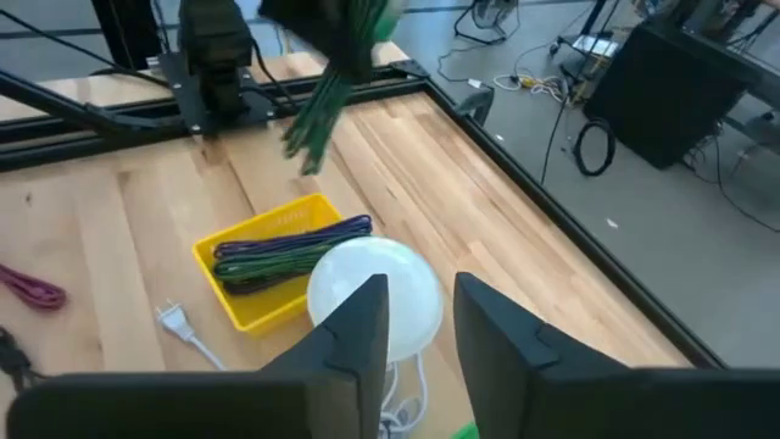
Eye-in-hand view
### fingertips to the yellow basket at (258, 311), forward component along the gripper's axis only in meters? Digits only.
0.256

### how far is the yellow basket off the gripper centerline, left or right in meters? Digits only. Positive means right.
-0.145

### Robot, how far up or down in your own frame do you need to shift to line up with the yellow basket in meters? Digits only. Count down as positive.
+0.177

